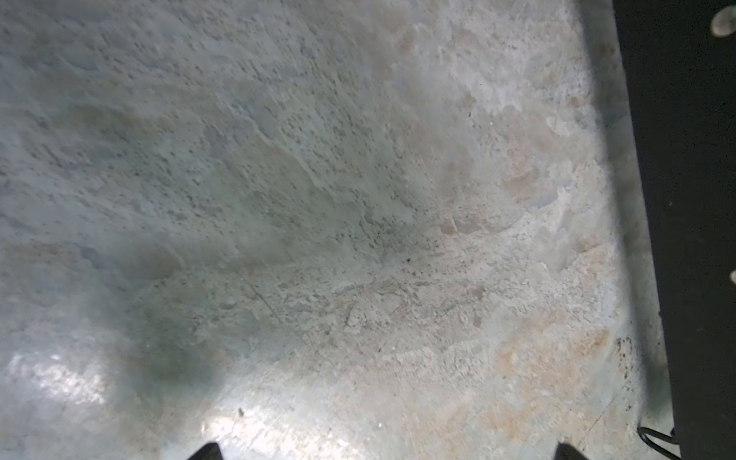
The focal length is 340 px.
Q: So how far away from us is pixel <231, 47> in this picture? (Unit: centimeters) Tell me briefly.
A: Around 11.1 centimetres.
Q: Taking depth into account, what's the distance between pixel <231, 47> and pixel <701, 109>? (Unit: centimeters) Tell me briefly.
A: Close to 16.7 centimetres.
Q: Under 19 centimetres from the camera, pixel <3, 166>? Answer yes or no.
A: yes
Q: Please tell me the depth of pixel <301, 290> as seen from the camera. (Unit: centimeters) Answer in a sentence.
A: Pixel <301, 290> sits about 12.3 centimetres away.
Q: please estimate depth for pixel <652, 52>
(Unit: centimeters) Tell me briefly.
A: Roughly 13.2 centimetres.
